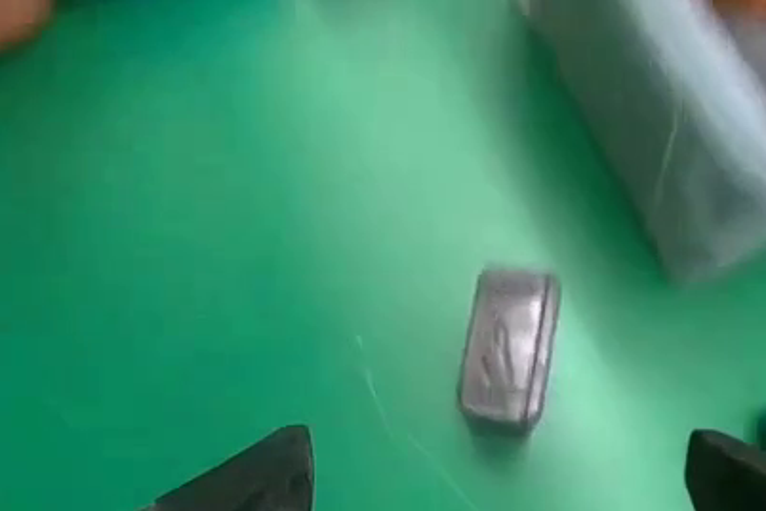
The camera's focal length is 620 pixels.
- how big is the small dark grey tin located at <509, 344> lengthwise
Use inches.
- That's around 2.3 in.
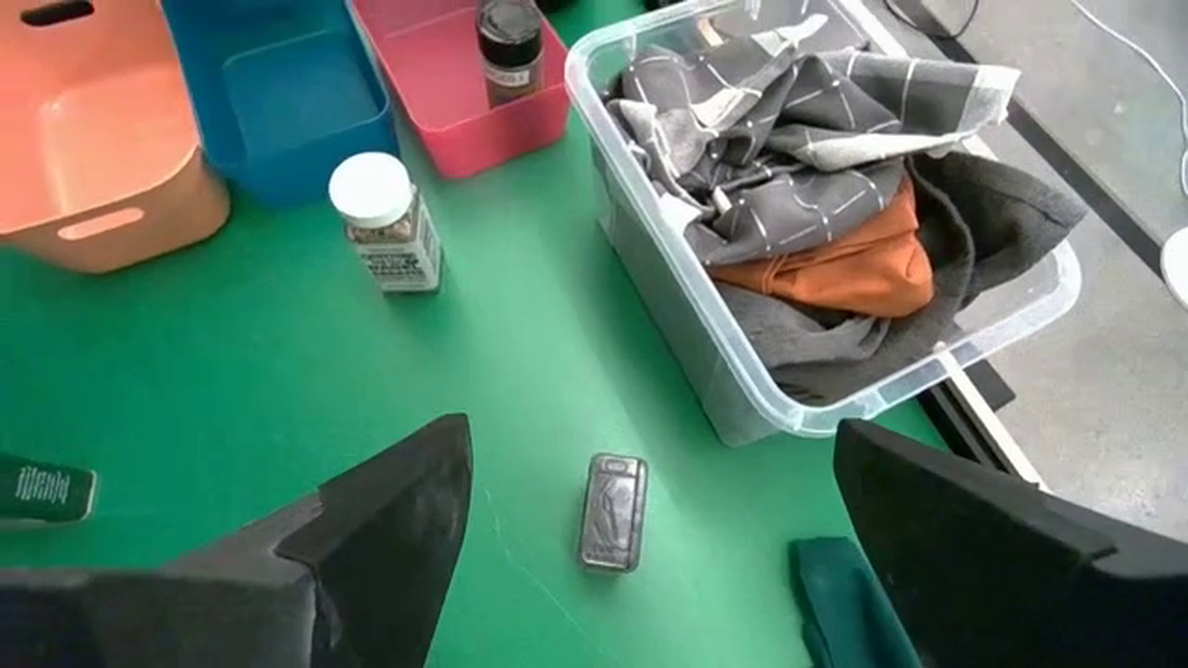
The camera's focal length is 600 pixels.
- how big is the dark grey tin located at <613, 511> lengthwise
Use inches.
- That's around 2.3 in.
